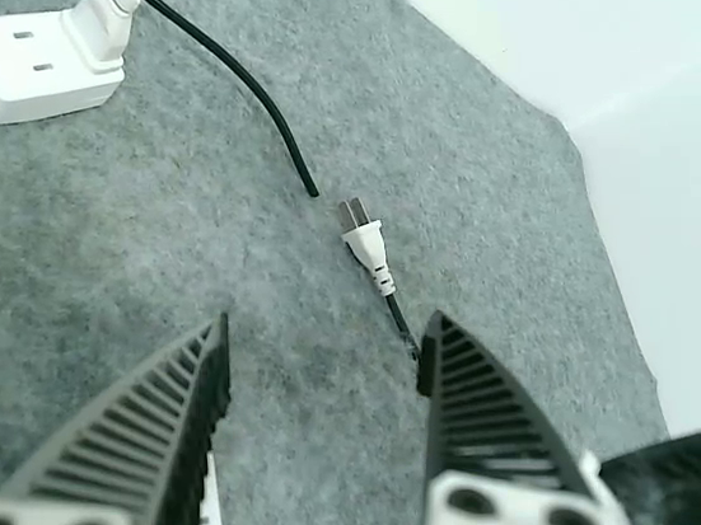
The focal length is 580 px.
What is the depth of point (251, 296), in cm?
19.2
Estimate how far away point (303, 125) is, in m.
0.236
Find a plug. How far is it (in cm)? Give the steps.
Pixel: (363, 238)
Edges: (352, 251), (383, 244)
Apparent size = √((383 − 352)² + (251 − 244)²) = 32 px
Real size ≈ 1.3 cm
Depth = focal length × real size / apparent size = 580 × 1.3 / 32 = 23.6 cm
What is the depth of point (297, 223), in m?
0.216
